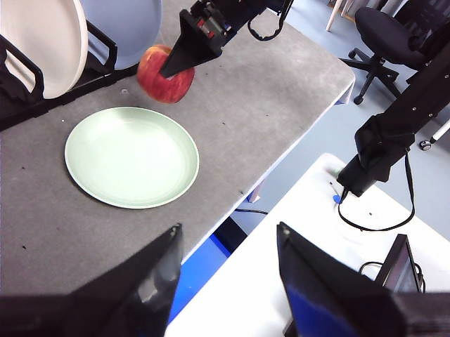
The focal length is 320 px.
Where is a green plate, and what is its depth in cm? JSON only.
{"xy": [131, 157], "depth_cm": 51.4}
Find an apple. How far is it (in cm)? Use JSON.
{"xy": [164, 90], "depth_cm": 46.5}
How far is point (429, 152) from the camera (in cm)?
224.7
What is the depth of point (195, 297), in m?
0.430
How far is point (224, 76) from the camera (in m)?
0.727
